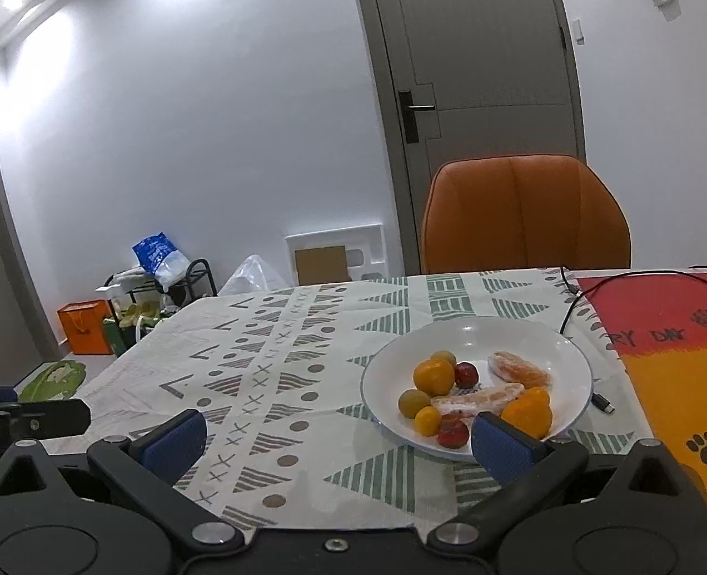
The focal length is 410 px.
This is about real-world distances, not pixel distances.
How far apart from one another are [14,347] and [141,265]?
1.283 metres

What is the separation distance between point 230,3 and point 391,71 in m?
0.837

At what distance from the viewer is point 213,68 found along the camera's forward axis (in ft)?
5.524

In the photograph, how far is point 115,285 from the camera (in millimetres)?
1966

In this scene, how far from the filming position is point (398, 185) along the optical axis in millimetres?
1769

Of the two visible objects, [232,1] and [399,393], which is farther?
[232,1]

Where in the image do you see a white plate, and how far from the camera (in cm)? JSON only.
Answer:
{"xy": [536, 337], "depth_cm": 38.2}

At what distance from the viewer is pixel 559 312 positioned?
0.477 m

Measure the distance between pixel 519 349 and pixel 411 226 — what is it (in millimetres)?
1475

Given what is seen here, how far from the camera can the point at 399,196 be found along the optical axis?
178.6 centimetres

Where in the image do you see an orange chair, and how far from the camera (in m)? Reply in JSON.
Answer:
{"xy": [525, 214], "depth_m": 0.851}

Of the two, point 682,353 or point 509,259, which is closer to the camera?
point 682,353

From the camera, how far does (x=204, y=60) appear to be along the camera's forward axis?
166.9 centimetres

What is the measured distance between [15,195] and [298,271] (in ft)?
6.688

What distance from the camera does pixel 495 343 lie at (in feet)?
1.328

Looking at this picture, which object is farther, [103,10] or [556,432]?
[103,10]

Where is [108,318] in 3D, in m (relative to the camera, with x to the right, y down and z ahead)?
(-1.455, 0.164, 2.163)

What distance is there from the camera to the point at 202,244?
2033 mm

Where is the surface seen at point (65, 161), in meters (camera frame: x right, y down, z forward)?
(-1.704, -0.787, 1.969)
